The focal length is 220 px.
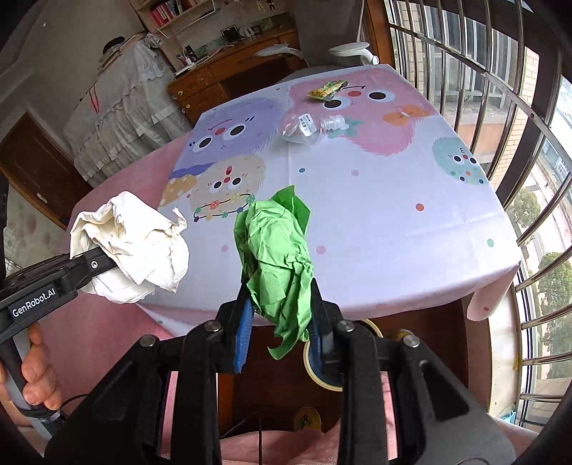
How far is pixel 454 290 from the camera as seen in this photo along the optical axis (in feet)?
0.648

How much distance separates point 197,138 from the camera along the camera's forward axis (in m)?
0.590

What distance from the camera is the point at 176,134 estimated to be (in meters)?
1.550

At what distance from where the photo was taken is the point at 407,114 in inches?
14.17

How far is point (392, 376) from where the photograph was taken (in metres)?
0.059

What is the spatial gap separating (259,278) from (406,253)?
21.6 centimetres

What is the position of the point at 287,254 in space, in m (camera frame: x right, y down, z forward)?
(0.003, 0.014, 0.097)

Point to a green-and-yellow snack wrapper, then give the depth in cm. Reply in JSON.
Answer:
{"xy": [327, 89], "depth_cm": 46.4}

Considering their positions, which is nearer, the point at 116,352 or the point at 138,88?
the point at 116,352

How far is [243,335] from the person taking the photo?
0.079 m

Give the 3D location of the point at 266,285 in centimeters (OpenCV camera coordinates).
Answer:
(-0.6, 2.7, 9.2)

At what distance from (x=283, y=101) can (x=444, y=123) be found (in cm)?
40.8

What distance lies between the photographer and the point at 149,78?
1194 millimetres

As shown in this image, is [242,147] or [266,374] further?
[266,374]

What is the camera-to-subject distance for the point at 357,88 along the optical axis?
0.466m

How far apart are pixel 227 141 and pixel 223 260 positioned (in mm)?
325

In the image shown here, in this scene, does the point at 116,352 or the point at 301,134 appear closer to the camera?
the point at 301,134

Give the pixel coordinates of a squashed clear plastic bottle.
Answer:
[307, 127]

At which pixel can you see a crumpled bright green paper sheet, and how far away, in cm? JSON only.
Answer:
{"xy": [277, 257], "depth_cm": 9.6}

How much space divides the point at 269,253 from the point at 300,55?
1.438 meters
